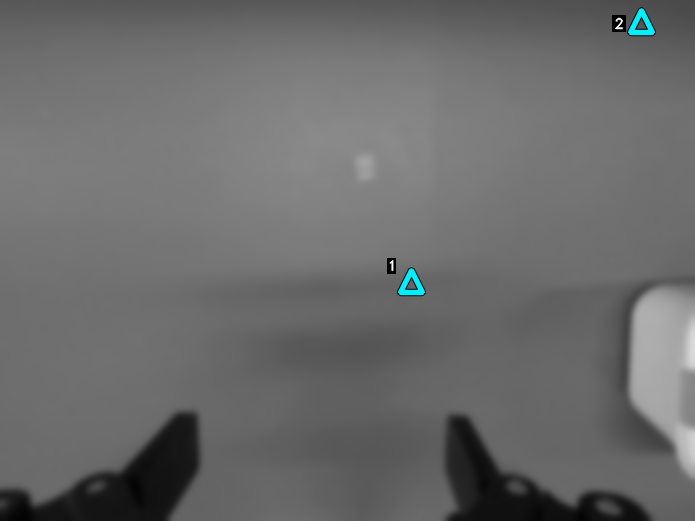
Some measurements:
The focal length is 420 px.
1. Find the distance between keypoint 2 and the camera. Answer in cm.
50.5
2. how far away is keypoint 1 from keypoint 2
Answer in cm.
42.0
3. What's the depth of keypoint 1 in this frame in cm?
56.3
